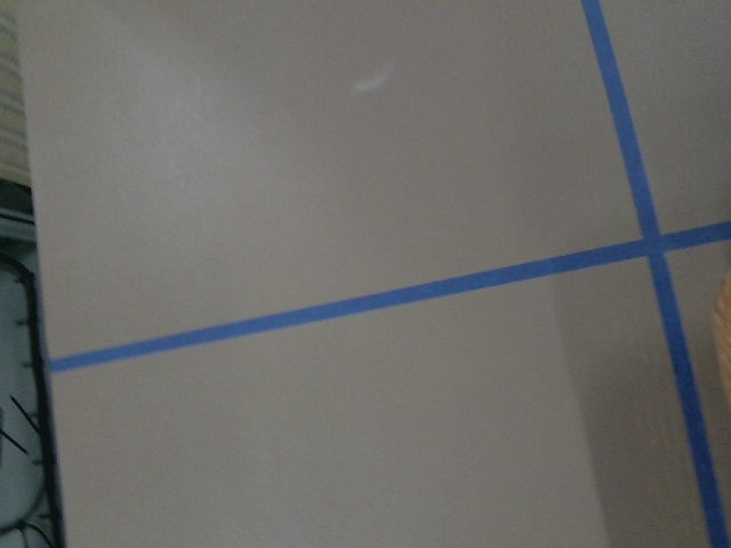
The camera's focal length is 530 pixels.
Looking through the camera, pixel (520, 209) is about 0.329 m away.
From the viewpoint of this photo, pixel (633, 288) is 0.308 m away.
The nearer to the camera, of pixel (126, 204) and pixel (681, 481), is pixel (681, 481).
